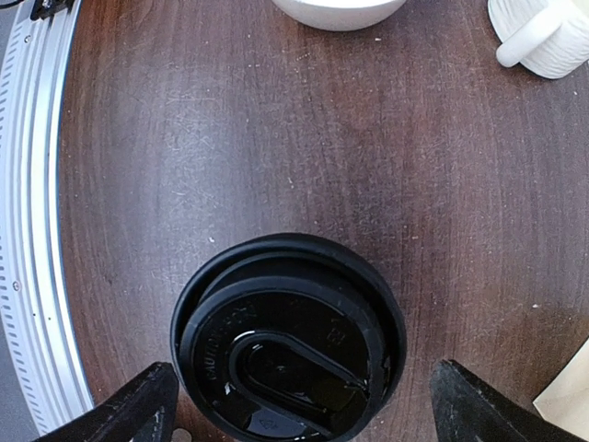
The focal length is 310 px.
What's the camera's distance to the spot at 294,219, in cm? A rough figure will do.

Around 21 cm.

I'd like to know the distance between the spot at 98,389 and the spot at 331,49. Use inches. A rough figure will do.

Around 14 in.

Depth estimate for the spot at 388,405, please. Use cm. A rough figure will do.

Around 21 cm.

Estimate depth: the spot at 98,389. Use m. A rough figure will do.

Around 0.23 m.

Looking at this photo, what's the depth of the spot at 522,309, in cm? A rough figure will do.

Around 20 cm.

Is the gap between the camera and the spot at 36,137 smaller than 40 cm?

Yep.

